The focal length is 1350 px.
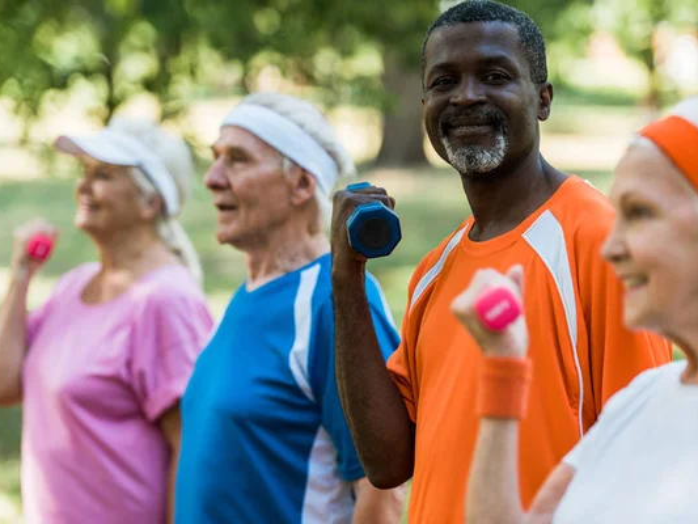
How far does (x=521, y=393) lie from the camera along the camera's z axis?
82.1 inches

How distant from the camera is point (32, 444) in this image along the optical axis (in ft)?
14.5

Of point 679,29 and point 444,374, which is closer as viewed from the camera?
point 444,374

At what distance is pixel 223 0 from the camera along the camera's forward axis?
31.4 feet

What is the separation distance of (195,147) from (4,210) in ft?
47.7

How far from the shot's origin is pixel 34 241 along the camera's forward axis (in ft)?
16.3

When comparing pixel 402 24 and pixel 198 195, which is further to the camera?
pixel 198 195

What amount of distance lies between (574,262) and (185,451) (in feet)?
5.27

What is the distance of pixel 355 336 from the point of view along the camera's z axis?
3.05 metres

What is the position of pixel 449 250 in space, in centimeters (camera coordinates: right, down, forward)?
(23, -3, 304)

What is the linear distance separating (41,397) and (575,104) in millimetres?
45432

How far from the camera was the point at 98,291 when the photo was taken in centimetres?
466

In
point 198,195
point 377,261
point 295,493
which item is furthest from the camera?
point 198,195

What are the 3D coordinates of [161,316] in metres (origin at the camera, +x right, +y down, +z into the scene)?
(-0.61, 0.18, 4.42)

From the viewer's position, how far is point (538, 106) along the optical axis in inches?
119

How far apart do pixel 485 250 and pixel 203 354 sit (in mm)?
1372

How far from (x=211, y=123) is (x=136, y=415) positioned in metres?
27.6

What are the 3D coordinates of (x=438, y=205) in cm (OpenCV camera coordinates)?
(150, -96, 2265)

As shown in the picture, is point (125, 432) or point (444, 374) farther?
point (125, 432)

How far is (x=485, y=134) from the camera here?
2.90 meters

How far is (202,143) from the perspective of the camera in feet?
32.5

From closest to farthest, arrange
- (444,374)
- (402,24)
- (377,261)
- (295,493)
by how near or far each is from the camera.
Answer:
(444,374) → (295,493) → (402,24) → (377,261)

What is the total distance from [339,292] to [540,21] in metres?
10.6
